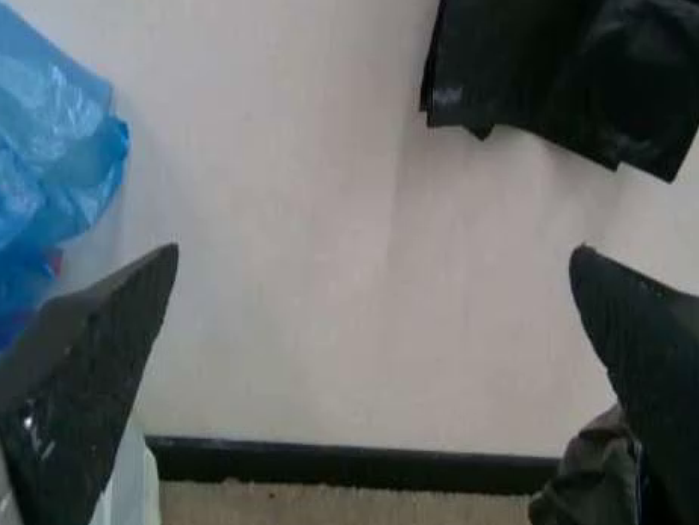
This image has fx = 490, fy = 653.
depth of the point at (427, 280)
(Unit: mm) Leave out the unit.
587
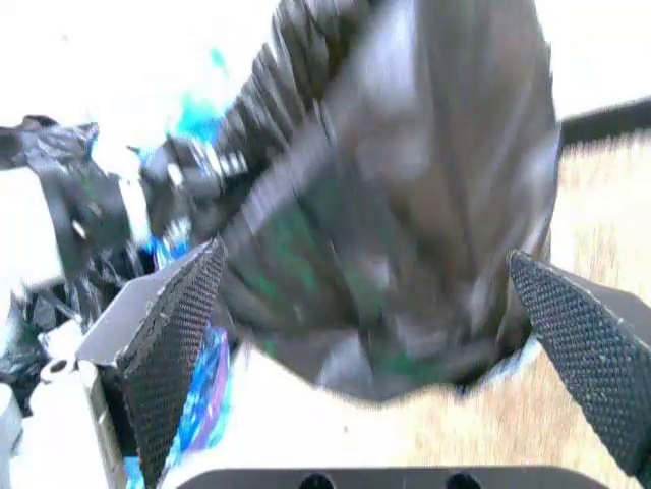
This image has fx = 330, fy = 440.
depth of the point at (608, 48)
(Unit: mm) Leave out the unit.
417
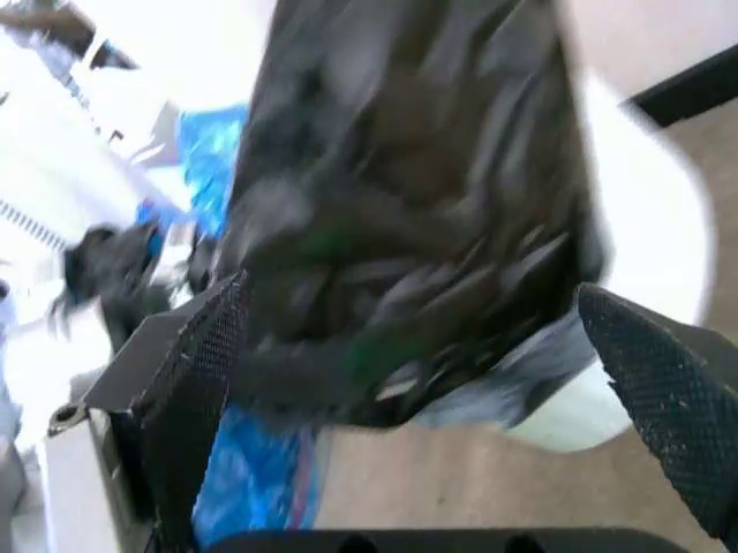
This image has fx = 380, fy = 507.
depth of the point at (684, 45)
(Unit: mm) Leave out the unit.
431
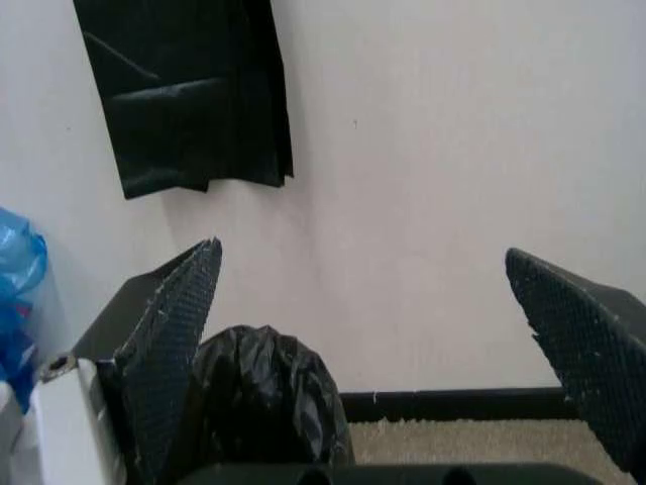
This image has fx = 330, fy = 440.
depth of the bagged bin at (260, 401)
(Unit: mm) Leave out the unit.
388
